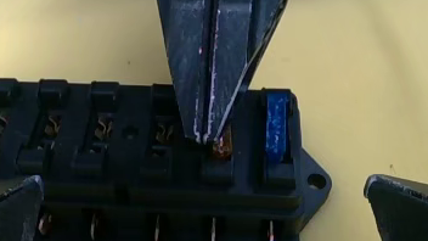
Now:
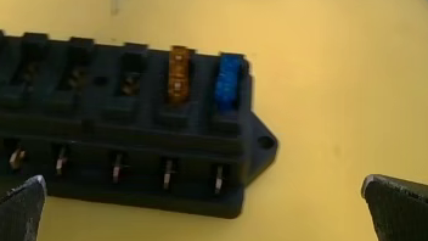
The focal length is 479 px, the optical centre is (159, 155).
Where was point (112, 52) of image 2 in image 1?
[140, 97]
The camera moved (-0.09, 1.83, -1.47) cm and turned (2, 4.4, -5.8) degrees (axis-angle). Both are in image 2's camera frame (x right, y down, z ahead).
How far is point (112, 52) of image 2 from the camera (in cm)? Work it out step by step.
In image 1: (140, 97)
Lens distortion: small
With the camera's turn undone = (140, 97) rotated by (-2, -4.4, 5.8) degrees = (108, 110)
Parallax in y = 110 - 52 = 58 px
Pixels from centre = 110 - 155 = -45 px
Depth = (focal length * move down - pixels from centre * move ahead) / parallax = (479 * 1.83 - (-45) * (-1.47)) / 58 = (876.57 - 66.15) / 58 = 810.42 / 58 = 14.0 cm
